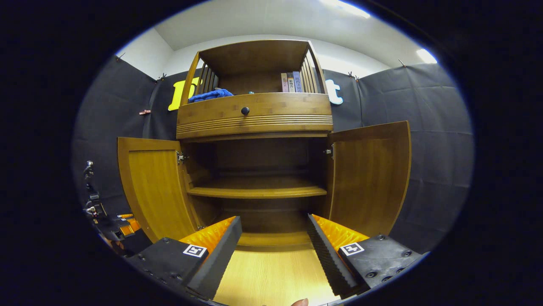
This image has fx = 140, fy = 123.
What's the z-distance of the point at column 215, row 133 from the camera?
0.412 meters.
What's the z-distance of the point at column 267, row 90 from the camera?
0.776 meters.
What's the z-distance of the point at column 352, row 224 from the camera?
0.288 meters.
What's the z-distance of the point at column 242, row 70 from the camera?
0.704 meters.
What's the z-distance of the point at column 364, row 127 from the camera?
0.248 meters.
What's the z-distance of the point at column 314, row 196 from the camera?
0.642 meters.
